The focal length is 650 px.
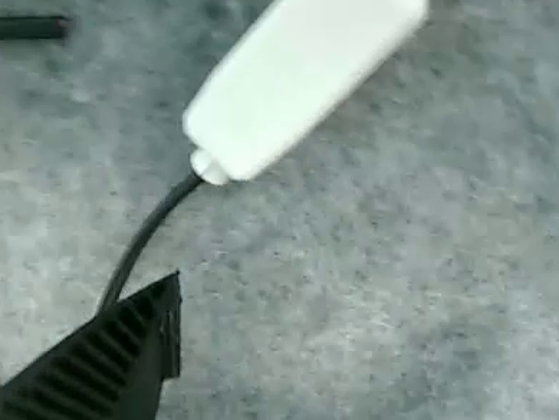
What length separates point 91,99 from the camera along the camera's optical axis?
157 mm

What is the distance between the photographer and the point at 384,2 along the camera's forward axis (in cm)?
10.7

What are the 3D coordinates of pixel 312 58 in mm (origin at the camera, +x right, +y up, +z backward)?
(6, 26, -113)

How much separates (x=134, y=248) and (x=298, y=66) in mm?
79

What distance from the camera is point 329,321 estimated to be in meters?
0.169

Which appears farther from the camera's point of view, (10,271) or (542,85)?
(10,271)

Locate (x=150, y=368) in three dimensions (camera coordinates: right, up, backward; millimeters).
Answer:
(-22, -28, -112)

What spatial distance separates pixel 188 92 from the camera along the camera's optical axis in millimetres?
151

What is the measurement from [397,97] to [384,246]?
3.6cm

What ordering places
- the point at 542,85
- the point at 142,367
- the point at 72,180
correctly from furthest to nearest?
1. the point at 72,180
2. the point at 542,85
3. the point at 142,367

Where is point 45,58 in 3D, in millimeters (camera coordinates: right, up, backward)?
(-58, 37, -155)

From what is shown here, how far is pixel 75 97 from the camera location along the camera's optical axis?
6.21 inches

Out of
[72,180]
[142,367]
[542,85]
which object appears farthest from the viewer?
[72,180]

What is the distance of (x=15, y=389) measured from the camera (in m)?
0.091

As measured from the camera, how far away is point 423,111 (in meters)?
0.144

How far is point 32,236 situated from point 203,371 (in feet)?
0.201

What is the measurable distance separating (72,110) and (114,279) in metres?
0.048

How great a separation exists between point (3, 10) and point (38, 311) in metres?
0.087

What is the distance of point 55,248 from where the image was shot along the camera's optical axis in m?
0.177

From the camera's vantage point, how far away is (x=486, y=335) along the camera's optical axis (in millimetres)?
163

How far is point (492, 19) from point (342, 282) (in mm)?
69

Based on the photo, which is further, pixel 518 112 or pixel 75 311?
pixel 75 311
